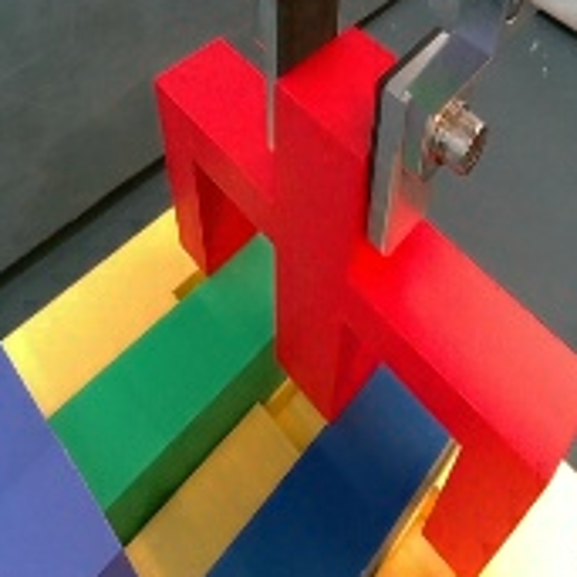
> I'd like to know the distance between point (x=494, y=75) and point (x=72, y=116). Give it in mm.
341
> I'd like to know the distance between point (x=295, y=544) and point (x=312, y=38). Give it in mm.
120
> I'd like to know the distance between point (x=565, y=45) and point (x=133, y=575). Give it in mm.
507
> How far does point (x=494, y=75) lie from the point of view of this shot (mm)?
451
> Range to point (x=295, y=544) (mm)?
176
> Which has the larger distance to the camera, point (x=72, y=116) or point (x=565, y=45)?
point (x=565, y=45)
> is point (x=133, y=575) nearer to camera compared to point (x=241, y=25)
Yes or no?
Yes
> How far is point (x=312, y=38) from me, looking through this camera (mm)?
139
